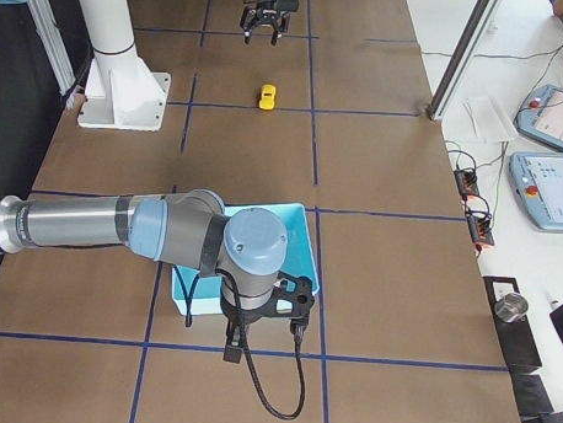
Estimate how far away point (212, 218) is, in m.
0.559
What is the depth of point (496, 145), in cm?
151.5
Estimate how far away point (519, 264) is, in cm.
125.8
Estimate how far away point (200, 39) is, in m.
1.687
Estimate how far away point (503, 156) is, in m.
1.482
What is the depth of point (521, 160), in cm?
144.3
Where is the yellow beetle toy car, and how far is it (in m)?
(268, 91), 1.464 m
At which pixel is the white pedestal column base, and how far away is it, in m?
(121, 89), 1.371 m
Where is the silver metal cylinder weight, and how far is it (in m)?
(510, 308), 1.086 m
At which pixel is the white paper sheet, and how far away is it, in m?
(489, 124), 1.563 m
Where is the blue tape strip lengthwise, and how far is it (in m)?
(310, 35), 1.708 m
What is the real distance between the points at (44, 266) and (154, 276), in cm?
27.9
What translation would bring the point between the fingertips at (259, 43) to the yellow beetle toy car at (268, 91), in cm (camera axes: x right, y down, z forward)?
3.2, 12.8, 7.0
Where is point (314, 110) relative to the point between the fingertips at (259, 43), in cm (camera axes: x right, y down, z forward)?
17.8, 18.8, 6.8
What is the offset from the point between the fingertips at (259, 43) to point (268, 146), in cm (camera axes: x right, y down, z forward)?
2.5, 32.0, -2.0
